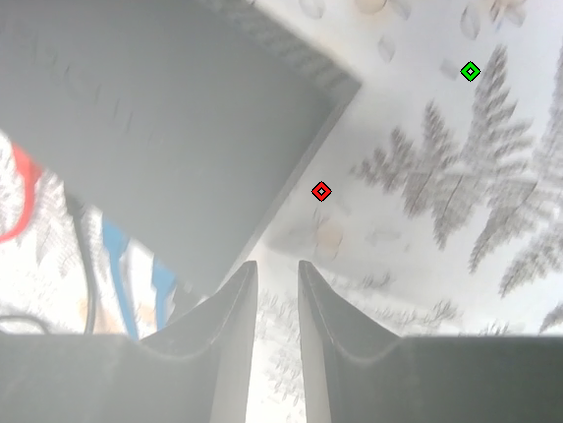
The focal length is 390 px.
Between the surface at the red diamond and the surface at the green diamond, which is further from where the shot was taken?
The surface at the red diamond
